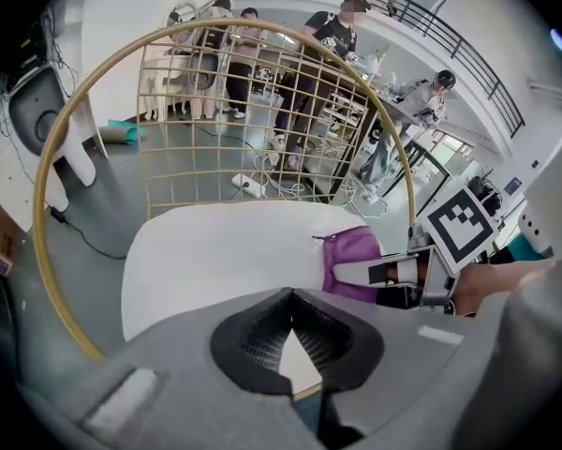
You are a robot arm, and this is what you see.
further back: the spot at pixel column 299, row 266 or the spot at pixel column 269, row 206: the spot at pixel column 269, row 206
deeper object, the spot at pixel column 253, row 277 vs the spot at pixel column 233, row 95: the spot at pixel column 233, row 95
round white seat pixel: column 221, row 256
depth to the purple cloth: 18.1 centimeters
